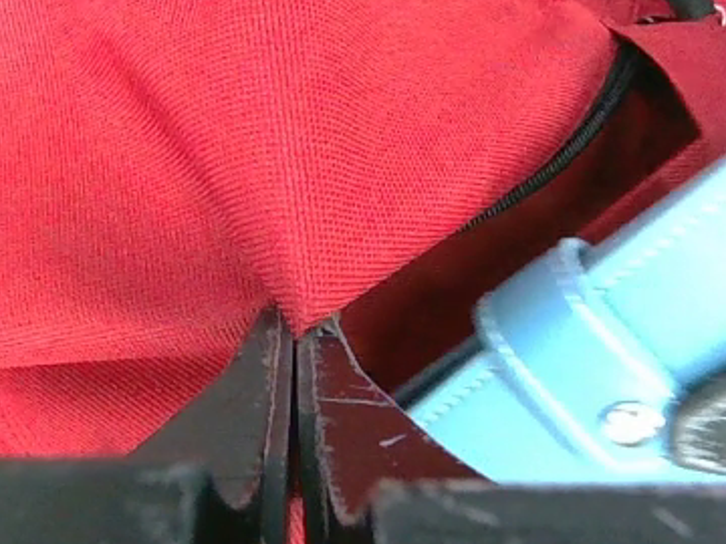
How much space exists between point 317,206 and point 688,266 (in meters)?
0.06

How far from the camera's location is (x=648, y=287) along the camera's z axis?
14.1cm

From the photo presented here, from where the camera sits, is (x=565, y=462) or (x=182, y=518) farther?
(x=565, y=462)

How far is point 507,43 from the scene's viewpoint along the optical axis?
17.3 centimetres

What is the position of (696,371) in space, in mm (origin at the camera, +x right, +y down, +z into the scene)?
(59, 17, 146)

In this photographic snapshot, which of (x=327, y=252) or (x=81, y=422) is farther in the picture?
(x=81, y=422)

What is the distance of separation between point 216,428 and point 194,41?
0.09m

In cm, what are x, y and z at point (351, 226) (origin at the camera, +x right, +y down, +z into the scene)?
(-0.2, -0.8, 14.2)

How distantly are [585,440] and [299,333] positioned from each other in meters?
0.06

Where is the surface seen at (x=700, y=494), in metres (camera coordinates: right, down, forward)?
(0.014, 0.009, 0.035)

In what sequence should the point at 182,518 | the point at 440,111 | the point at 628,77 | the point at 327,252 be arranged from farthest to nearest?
the point at 628,77 > the point at 440,111 > the point at 327,252 > the point at 182,518

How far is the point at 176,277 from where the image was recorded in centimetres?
15.1

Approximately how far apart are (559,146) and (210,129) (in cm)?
7.7

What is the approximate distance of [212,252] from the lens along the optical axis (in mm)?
149

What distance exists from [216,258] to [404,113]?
0.152 ft

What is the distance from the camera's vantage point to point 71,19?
15.8cm

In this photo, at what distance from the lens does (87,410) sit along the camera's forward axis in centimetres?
16.3

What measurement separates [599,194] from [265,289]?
0.333 ft

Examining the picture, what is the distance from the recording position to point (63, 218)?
0.15m

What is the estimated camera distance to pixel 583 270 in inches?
5.73

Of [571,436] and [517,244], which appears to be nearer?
[571,436]

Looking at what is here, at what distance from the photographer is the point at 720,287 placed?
0.14 metres

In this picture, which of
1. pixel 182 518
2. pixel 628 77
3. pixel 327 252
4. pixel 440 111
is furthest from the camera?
pixel 628 77
